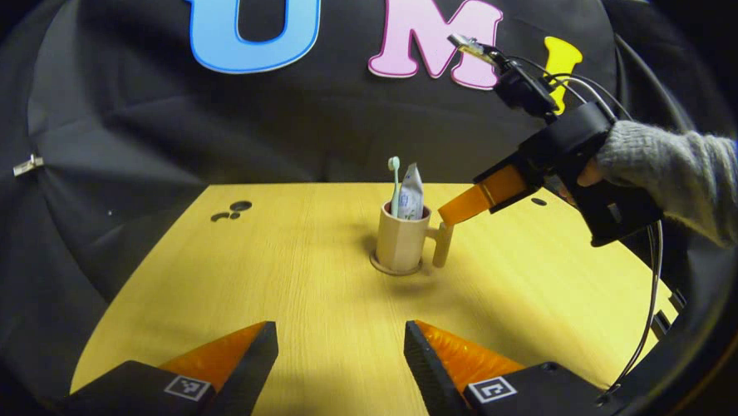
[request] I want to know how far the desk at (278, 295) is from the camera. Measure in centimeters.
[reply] roughly 35cm
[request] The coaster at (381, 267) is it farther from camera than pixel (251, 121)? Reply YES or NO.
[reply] NO
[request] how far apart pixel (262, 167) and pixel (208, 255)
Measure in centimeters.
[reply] roughly 33cm
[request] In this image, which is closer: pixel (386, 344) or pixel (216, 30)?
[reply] pixel (386, 344)
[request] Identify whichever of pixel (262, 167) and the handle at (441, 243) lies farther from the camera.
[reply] pixel (262, 167)
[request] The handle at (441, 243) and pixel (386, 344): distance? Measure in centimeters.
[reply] roughly 19cm
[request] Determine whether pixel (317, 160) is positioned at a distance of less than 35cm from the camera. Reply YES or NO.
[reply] NO
